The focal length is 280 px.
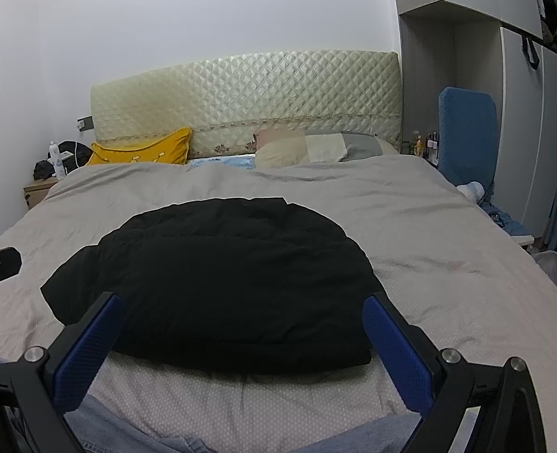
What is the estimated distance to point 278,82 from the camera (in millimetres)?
1287

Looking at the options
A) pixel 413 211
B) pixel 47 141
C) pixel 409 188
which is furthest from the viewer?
pixel 47 141

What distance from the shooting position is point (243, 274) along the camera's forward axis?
36.8 centimetres

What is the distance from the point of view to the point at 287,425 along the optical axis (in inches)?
11.65

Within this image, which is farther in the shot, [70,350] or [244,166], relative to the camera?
[244,166]

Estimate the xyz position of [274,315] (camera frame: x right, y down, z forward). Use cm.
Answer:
(-0.3, 10.8, 33.5)

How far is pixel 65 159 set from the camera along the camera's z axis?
4.315 feet

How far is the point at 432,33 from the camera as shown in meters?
1.130

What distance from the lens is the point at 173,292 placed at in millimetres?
346

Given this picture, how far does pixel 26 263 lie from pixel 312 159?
111.9 centimetres

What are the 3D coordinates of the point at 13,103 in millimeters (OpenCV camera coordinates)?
(-1584, -736, 1017)

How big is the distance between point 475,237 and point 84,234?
1.131 m

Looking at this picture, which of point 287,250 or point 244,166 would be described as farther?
point 244,166

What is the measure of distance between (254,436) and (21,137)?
1935 millimetres

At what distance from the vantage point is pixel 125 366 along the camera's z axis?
1.194ft

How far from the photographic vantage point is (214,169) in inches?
41.69

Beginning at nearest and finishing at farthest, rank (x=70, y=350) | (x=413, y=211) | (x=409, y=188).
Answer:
(x=70, y=350) < (x=413, y=211) < (x=409, y=188)

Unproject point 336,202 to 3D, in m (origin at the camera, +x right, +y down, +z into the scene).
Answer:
(0.173, -0.071, 0.834)

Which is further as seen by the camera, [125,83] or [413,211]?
[125,83]

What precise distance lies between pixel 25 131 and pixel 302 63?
67.78 inches

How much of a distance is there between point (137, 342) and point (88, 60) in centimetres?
177.8

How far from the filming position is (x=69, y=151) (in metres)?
1.425

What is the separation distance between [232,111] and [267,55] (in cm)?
34.6
